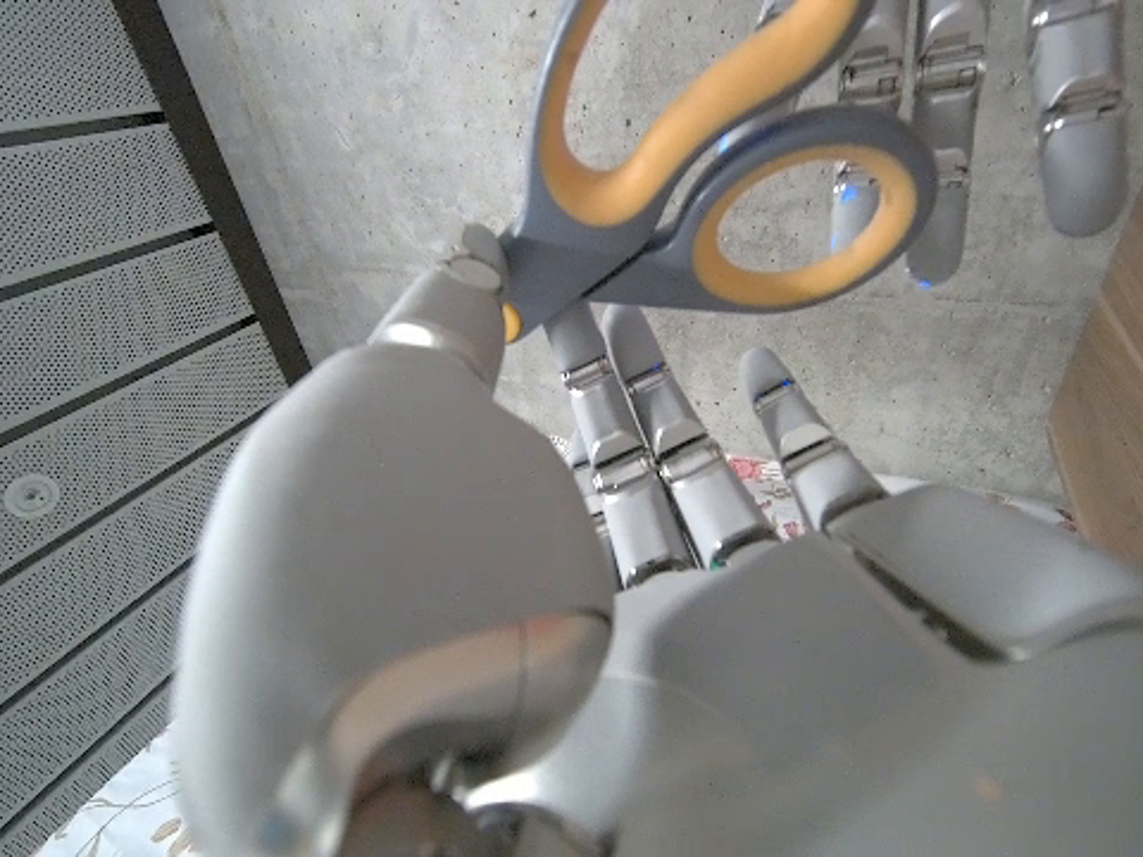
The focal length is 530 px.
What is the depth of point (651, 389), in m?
0.144
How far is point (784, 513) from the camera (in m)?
0.716
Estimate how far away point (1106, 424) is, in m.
0.564
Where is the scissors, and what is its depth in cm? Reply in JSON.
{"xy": [589, 246], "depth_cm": 12.5}
